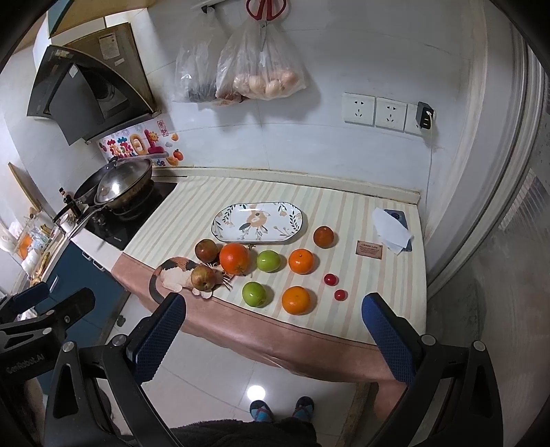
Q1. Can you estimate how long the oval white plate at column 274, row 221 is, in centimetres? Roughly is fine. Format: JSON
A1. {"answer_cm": 27}

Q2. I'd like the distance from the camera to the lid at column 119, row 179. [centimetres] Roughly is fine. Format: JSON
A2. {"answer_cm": 68}

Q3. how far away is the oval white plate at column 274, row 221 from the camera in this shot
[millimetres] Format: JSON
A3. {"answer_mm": 640}

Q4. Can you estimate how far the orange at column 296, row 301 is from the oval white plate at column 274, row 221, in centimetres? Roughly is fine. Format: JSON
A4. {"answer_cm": 28}

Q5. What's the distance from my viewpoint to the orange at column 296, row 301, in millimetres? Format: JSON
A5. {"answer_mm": 430}

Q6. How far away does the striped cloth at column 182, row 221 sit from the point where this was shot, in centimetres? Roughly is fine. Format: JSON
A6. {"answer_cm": 72}

